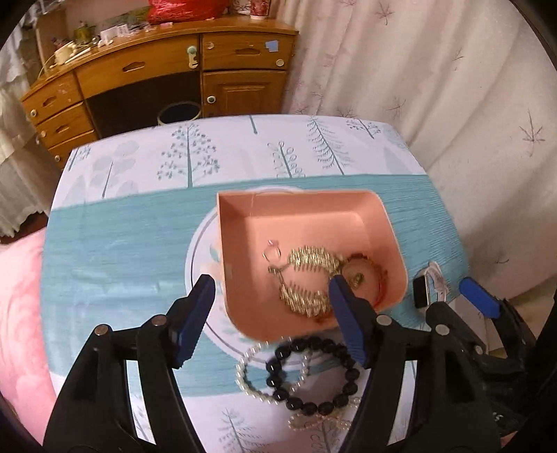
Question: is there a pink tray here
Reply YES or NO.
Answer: YES

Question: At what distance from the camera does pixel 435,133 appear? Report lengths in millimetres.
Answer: 332

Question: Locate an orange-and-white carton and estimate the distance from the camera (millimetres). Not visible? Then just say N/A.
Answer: N/A

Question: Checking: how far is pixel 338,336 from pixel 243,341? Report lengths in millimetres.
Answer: 97

